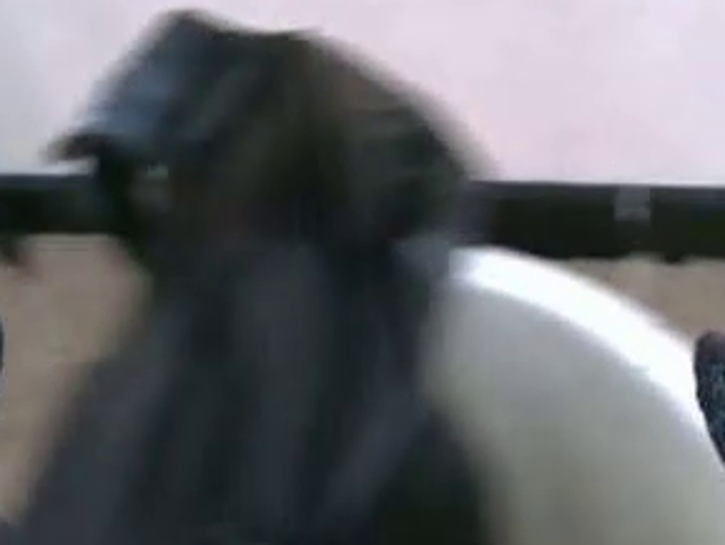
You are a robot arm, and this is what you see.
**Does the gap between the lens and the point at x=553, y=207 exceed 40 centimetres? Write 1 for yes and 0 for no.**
1

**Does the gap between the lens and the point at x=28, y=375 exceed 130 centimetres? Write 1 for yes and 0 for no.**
0

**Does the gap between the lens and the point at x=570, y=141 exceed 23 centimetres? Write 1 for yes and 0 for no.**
1

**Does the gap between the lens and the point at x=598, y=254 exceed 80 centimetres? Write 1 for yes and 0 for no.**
0

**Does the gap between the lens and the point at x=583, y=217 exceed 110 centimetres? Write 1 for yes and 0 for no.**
0

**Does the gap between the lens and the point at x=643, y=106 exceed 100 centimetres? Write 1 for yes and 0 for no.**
0

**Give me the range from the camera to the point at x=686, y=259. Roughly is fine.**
57 centimetres

